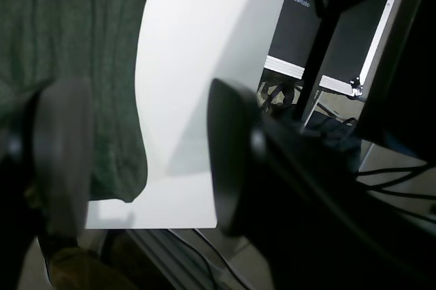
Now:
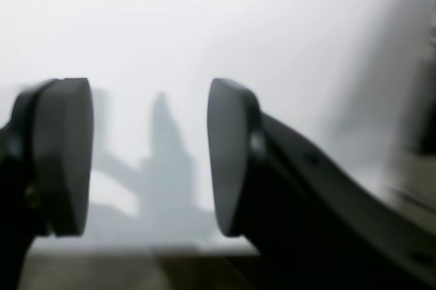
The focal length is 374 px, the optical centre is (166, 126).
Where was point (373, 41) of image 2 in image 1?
[213, 69]
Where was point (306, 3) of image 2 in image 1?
[163, 37]
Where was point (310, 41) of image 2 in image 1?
[166, 65]
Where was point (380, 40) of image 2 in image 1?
[217, 69]
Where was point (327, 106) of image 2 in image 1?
[181, 115]
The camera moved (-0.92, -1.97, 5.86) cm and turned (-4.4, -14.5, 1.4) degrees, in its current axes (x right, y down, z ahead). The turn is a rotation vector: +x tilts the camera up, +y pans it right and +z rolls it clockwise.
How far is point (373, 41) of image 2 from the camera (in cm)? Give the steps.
In image 1: (213, 69)
Lens distortion: small
With the camera's turn undone = (213, 69) rotated by (4.4, 14.5, -1.4) degrees = (314, 32)
Shift in x = 314 - 373 = -59 px
Pixels from centre = 314 - 166 = 148 px
Depth = (focal length * move right - pixels from centre * move ahead) / shift = (374 * (-0.92) - 148 * 5.86) / (-59) = (-344.08 - 867.28) / (-59) = -1211.36 / (-59) = 20.5 cm
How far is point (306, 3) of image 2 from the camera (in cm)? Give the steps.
In image 1: (163, 37)
Lens distortion: small
With the camera's turn undone = (163, 37) rotated by (4.4, 14.5, -1.4) degrees = (258, 2)
Shift in x = 258 - 306 = -48 px
Pixels from centre = 258 - 166 = 92 px
Depth = (focal length * move right - pixels from centre * move ahead) / shift = (374 * (-0.92) - 92 * 5.86) / (-48) = (-344.08 - 539.12) / (-48) = -883.2 / (-48) = 18.4 cm
